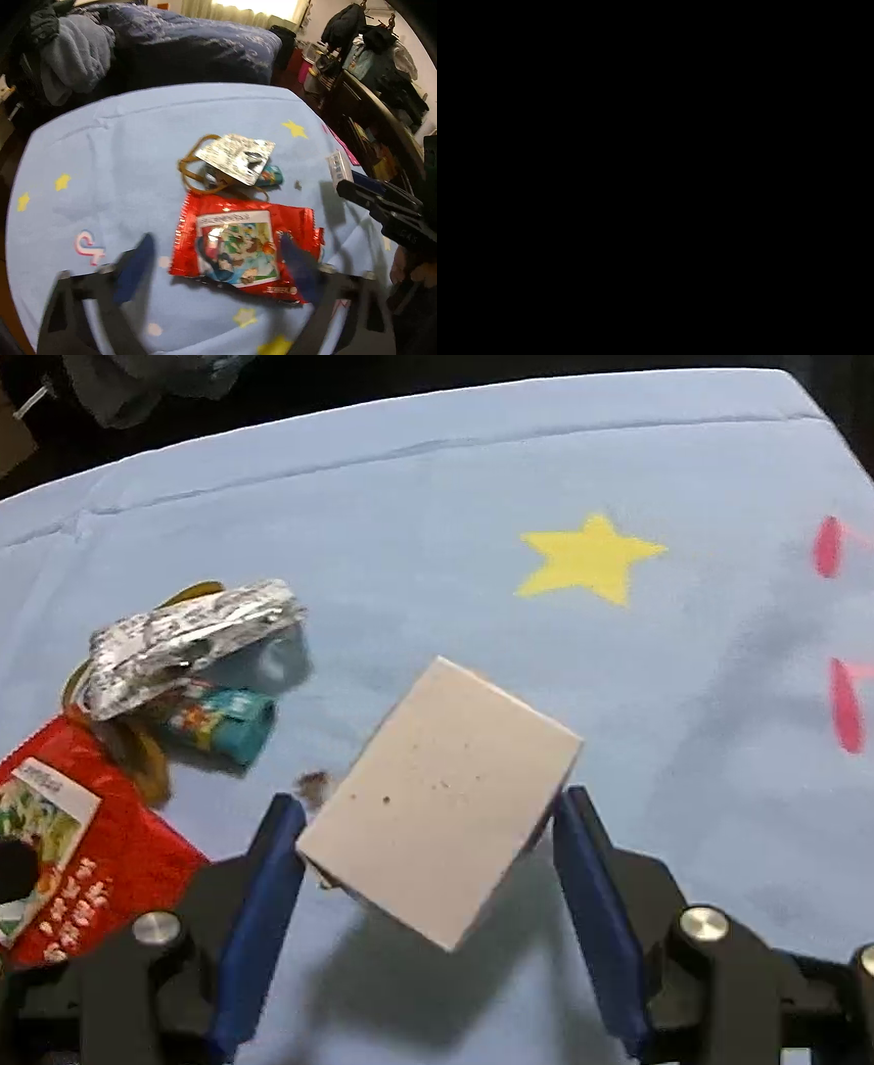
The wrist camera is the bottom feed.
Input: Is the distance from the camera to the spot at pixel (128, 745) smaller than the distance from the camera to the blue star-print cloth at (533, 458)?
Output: Yep
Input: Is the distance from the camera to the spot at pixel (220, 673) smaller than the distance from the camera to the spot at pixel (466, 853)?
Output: Nope
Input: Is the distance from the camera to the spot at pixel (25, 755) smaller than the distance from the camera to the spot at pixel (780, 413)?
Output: Yep
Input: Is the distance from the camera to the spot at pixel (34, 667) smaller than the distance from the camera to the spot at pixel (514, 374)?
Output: Yep
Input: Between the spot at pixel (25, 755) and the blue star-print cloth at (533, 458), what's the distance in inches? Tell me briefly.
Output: Just about 9.3 inches.
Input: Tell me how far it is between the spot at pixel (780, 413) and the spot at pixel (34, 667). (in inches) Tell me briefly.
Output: 14.3 inches or so.
